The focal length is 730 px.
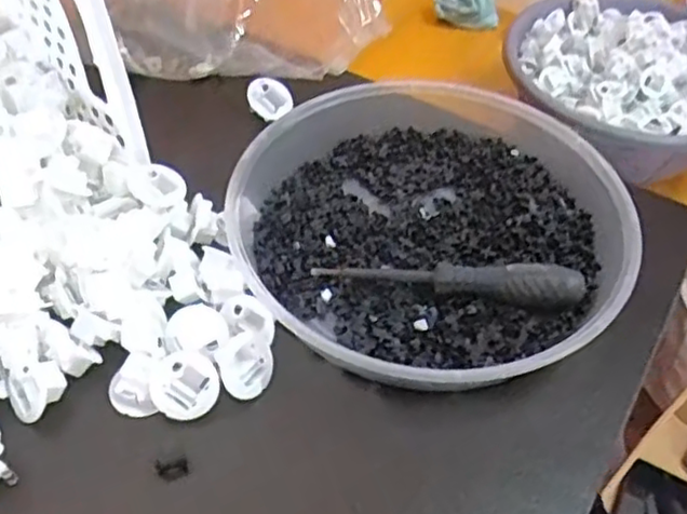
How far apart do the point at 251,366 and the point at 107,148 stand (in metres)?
0.160

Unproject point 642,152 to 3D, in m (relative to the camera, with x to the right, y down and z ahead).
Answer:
(0.321, -0.112, 0.785)

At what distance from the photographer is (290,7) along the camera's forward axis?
1.907 ft

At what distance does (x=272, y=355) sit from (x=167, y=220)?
0.106m

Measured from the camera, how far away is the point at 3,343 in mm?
367

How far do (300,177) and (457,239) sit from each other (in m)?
0.111

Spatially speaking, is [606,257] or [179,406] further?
[606,257]

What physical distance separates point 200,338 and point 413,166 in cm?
19.2

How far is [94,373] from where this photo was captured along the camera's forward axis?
382 millimetres

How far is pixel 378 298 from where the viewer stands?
41.2 cm

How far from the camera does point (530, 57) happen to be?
868 mm

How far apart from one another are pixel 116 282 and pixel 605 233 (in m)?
0.281

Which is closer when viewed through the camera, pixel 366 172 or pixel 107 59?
pixel 107 59

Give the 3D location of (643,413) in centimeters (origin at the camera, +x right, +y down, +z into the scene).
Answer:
(46.6, 24.3, 113.4)

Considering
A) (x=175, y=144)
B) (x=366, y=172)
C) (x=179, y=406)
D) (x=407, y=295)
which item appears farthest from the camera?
(x=175, y=144)

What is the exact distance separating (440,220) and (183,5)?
30.9cm

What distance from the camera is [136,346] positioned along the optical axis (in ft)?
1.225

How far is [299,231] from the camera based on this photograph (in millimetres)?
439

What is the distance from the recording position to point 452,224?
0.453 m

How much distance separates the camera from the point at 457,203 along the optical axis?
46.9cm

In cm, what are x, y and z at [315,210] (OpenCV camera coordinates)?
(-1.7, -2.9, 45.5)

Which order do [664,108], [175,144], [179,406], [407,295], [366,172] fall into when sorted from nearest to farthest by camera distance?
[179,406], [407,295], [366,172], [175,144], [664,108]

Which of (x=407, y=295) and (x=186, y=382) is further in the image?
(x=407, y=295)
